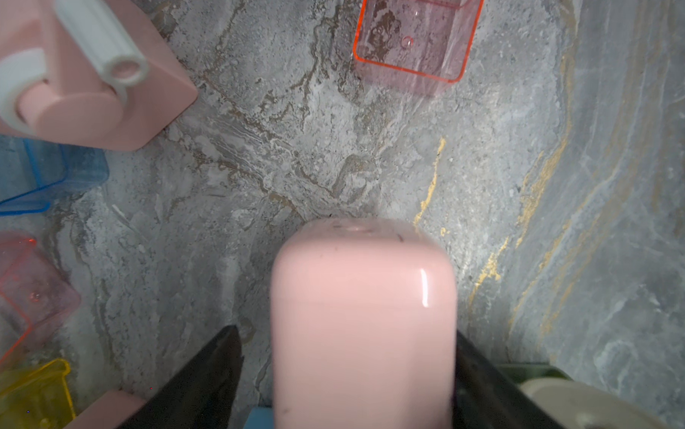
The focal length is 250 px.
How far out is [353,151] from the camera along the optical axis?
0.14 meters

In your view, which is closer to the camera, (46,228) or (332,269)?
(332,269)

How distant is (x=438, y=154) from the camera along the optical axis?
5.46 inches

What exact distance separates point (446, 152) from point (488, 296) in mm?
79

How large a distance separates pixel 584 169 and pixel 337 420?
164 mm

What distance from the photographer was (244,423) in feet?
0.52

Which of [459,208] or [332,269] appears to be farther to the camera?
[459,208]

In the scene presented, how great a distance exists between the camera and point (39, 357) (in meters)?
0.16

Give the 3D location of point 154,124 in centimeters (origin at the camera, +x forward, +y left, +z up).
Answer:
(13.5, 10.3, 4.6)

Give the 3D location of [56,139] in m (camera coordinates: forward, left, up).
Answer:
(0.090, 0.105, 0.026)

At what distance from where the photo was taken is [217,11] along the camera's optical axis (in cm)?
13.6

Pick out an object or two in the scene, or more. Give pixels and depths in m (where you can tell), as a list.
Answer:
- pink pencil sharpener [362, 320]: 0.068 m
- blue tray [41, 175]

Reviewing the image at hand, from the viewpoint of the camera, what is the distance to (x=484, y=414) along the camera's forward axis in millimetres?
72

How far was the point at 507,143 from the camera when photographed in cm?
13.6

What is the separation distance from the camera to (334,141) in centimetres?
14.0

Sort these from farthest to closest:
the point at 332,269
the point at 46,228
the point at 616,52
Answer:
1. the point at 46,228
2. the point at 616,52
3. the point at 332,269

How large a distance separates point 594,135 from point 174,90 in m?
0.22

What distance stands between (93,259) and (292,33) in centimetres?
17.4
